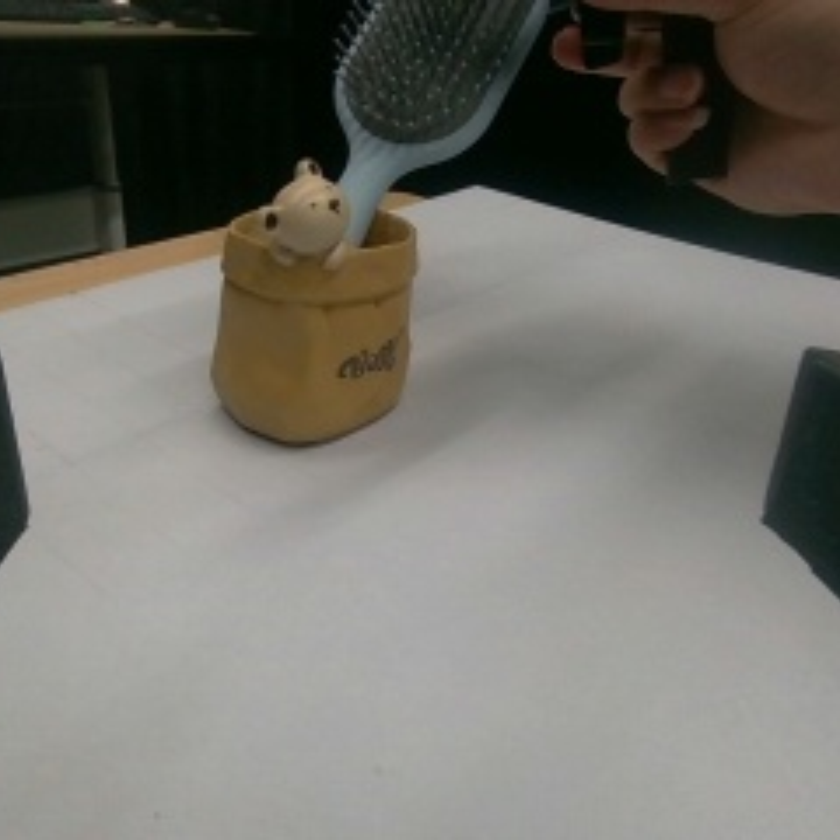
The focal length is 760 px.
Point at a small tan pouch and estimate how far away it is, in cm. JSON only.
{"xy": [313, 323], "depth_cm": 28.0}
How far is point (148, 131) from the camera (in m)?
2.122
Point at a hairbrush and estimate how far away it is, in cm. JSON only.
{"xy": [435, 50], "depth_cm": 28.5}
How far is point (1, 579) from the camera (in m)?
0.230
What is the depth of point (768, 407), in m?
0.360
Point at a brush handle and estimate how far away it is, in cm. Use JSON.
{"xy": [687, 47], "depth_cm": 29.9}
